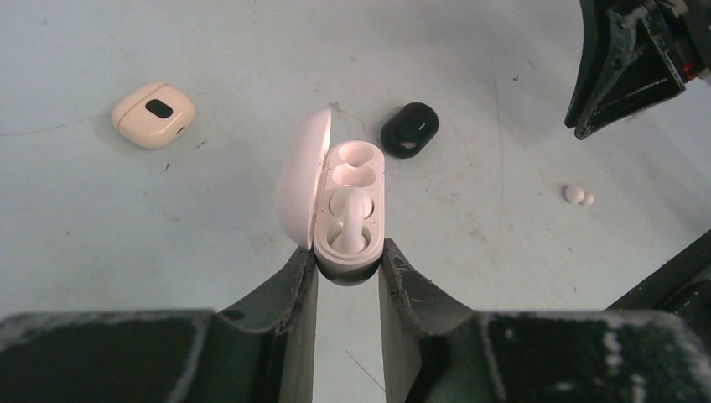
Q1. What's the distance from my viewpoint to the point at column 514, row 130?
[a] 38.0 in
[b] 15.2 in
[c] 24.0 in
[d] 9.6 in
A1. b

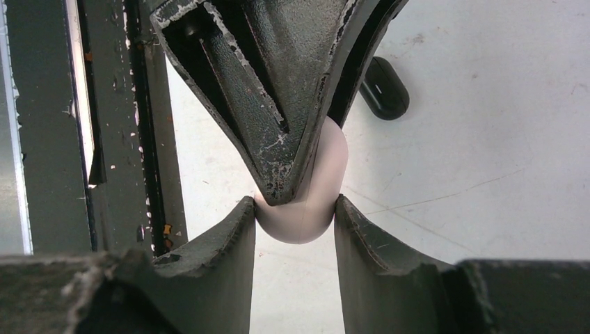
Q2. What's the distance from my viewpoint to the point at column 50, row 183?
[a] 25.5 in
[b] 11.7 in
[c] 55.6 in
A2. b

